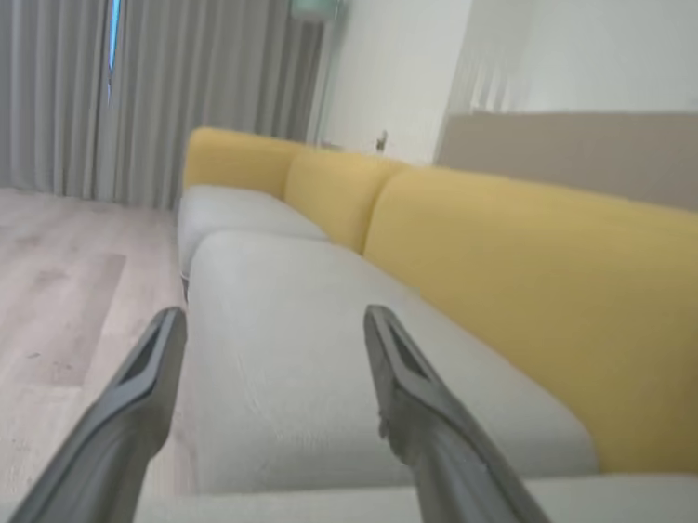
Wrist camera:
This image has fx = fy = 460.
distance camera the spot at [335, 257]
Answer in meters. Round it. 1.35 meters
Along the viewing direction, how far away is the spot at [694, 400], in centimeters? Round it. 71 centimeters
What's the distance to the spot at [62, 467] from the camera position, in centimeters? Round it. 6 centimeters
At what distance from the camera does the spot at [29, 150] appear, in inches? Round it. 115 inches
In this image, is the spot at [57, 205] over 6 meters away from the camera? no
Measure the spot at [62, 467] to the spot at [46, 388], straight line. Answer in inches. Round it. 46 inches
